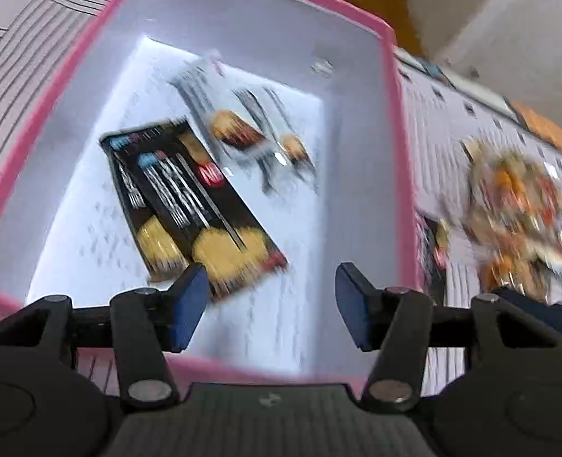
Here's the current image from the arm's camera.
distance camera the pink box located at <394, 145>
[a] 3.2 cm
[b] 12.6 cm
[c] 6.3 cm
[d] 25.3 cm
d
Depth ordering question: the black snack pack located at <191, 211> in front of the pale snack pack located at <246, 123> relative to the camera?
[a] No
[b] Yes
b
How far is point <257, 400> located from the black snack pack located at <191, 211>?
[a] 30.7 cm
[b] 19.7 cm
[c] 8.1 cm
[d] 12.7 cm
b
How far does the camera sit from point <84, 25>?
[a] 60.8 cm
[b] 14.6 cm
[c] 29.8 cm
c
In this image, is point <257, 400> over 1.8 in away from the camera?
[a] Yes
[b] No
a
